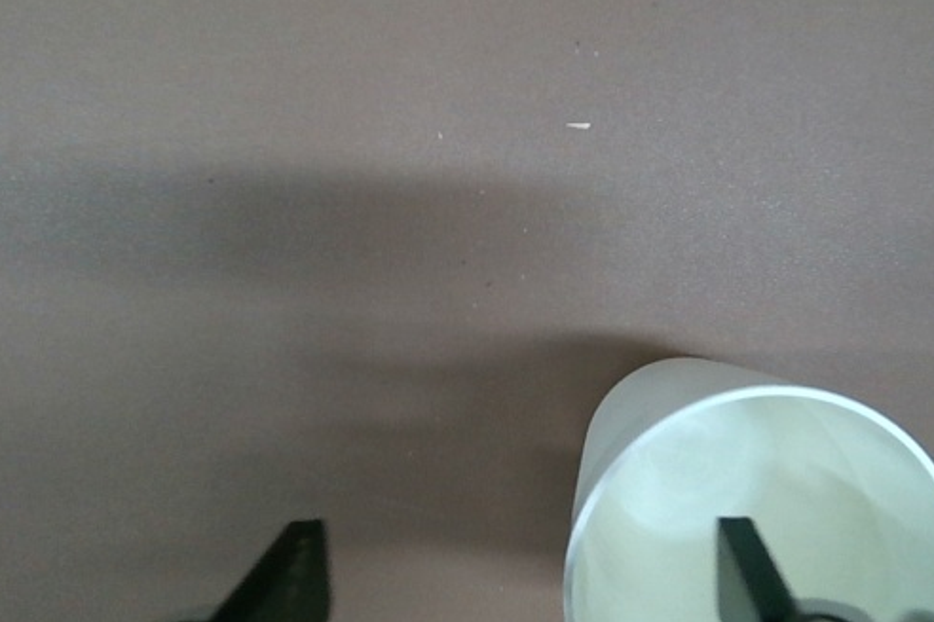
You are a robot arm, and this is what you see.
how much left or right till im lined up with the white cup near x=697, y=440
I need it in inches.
Laterally, the white cup near x=697, y=440 lies away from the gripper tips by 1.9 in right.
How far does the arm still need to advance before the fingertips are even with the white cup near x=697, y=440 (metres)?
The gripper's remaining advance to be level with the white cup near x=697, y=440 is 0.045 m.
